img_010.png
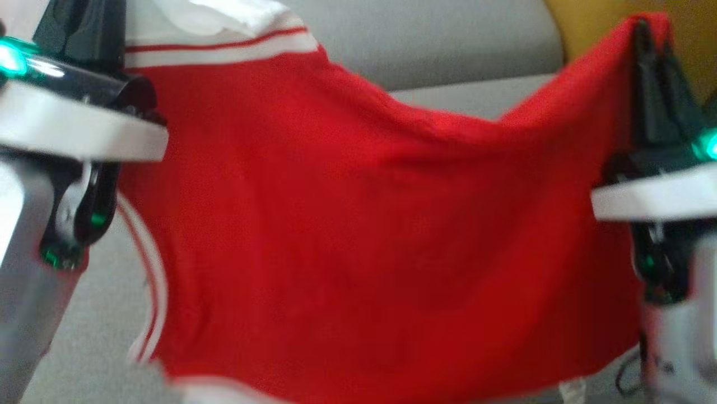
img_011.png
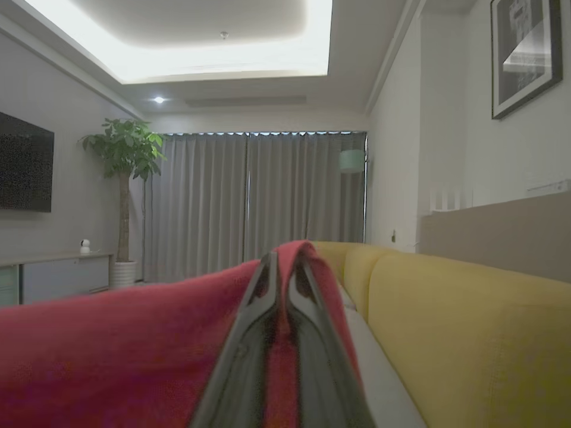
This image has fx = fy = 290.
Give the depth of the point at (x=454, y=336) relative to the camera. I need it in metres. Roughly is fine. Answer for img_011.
0.6
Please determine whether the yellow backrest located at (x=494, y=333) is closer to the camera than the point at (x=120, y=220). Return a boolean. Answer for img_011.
true
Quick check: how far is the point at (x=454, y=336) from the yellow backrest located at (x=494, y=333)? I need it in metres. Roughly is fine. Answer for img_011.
0.1
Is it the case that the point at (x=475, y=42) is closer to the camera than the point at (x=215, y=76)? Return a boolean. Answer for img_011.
true
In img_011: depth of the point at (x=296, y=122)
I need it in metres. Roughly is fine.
3.9
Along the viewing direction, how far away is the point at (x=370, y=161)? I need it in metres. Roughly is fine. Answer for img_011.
3.5
